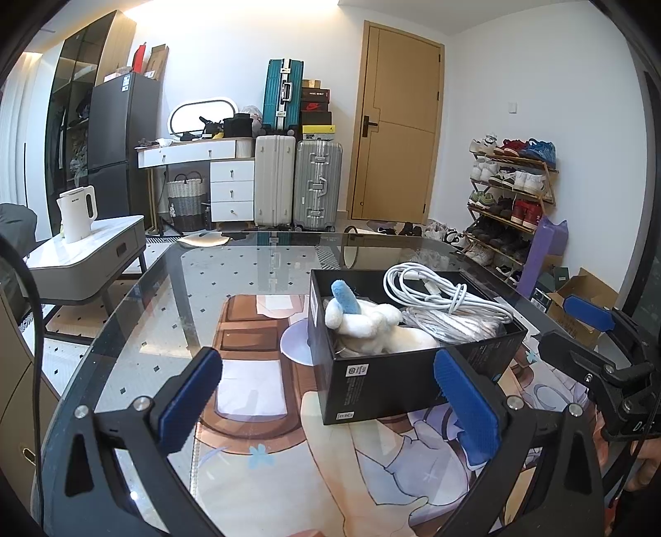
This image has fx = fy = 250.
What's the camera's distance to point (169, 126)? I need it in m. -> About 1.61 metres
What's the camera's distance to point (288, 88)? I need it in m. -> About 1.47 metres
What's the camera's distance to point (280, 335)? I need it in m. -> About 0.26 metres
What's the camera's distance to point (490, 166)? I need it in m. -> About 1.37 metres
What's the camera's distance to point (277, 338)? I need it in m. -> About 0.25 metres
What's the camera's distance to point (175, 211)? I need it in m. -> About 1.77 metres
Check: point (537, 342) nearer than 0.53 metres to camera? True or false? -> True
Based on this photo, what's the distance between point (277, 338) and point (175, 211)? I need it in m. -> About 2.03 metres
